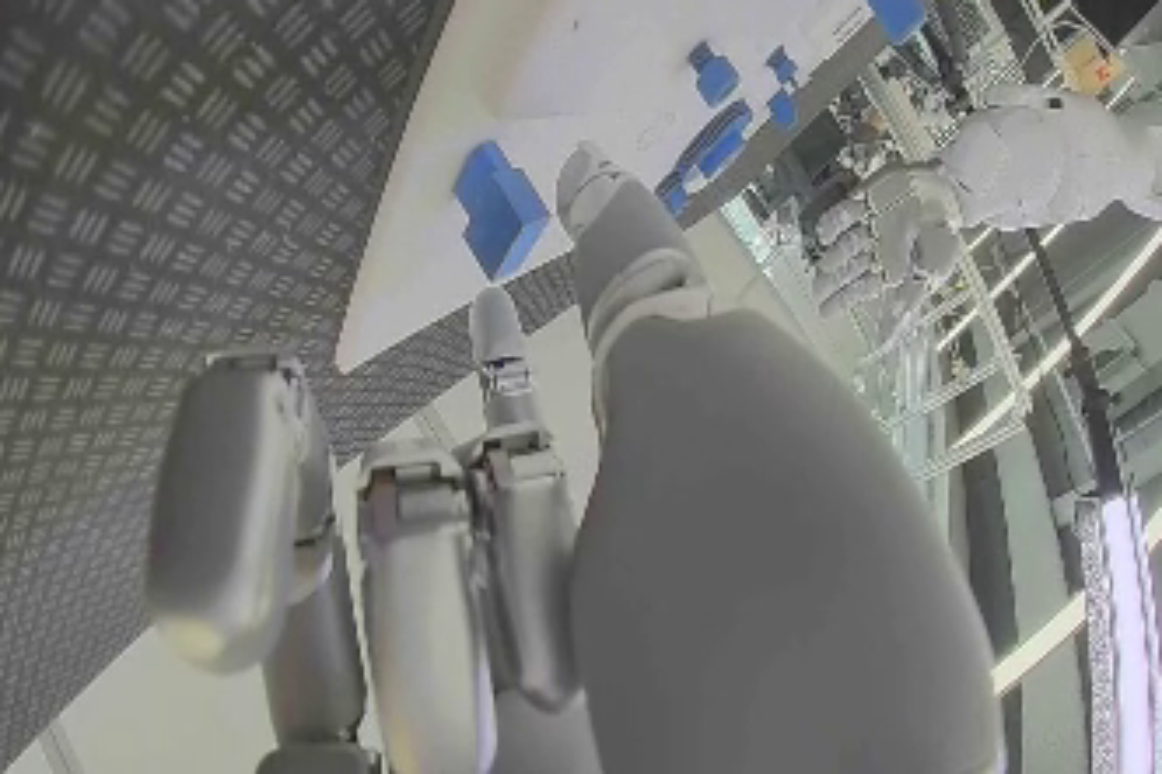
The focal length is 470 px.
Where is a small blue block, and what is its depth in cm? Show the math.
Position in the image: (505, 215)
Endpoints: (465, 228), (534, 186)
Apparent size = sqrt((534 - 465)^2 + (228 - 186)^2) = 81 px
Real size ≈ 2.1 cm
Depth = focal length * real size / apparent size = 470 * 2.1 / 81 = 12.2 cm
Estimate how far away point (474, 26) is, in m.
0.081
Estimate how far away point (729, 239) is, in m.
1.515
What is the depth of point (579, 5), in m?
0.078
